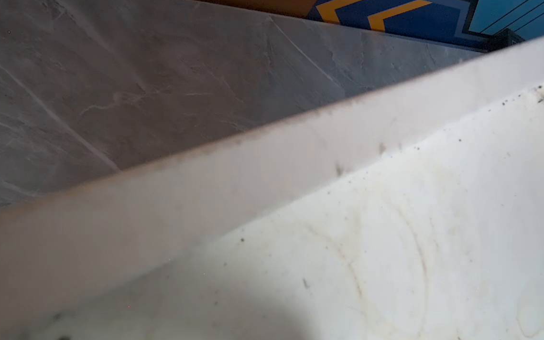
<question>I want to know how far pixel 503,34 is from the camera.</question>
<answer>0.515 meters.</answer>
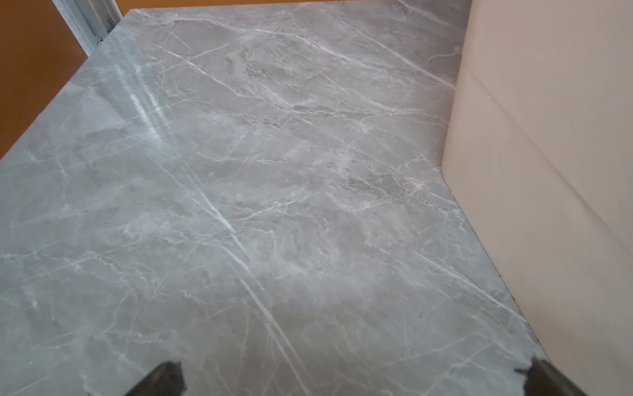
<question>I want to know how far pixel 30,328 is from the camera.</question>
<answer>0.200 meters.</answer>
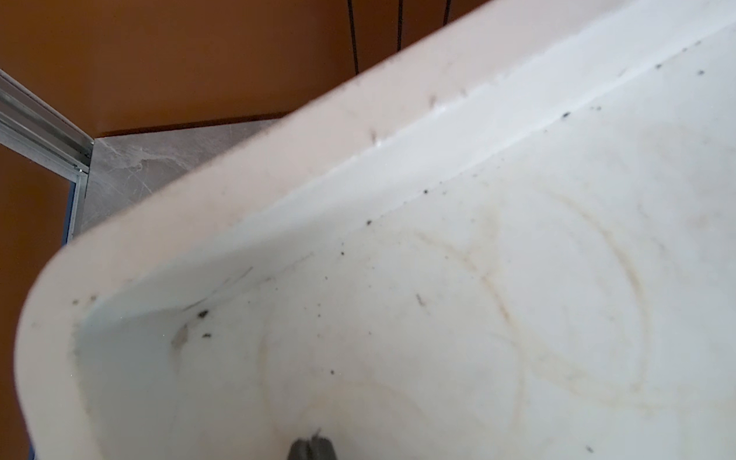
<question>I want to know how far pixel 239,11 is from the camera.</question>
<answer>0.295 meters.</answer>
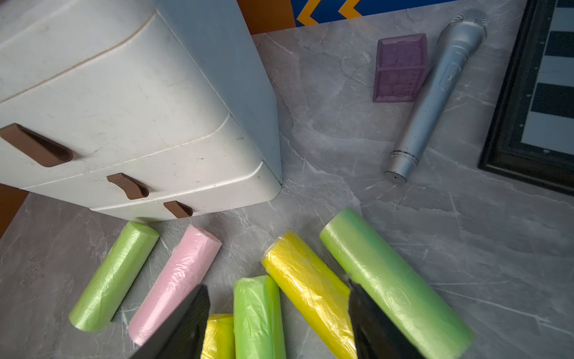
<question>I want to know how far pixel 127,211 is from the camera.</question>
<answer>0.294 meters.</answer>
